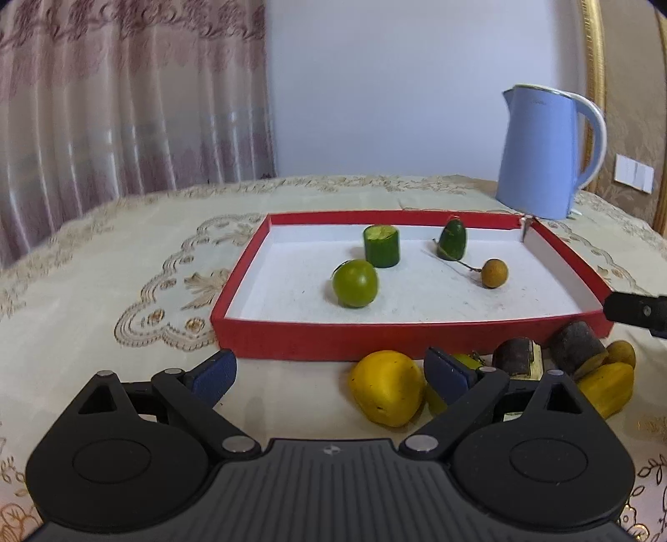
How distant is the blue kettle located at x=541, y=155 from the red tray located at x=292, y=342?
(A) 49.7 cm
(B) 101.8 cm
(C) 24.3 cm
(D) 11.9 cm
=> (A) 49.7 cm
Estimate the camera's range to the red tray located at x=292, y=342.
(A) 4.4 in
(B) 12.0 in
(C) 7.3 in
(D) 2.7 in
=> (C) 7.3 in
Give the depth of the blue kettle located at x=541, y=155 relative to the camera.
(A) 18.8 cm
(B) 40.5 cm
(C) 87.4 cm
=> (B) 40.5 cm
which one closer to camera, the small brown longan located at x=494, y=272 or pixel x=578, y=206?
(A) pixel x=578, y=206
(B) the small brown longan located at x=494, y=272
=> (B) the small brown longan located at x=494, y=272
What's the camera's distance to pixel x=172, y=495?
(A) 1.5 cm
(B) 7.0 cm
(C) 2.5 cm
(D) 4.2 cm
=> (D) 4.2 cm
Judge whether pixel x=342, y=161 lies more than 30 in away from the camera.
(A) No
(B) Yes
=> (B) Yes
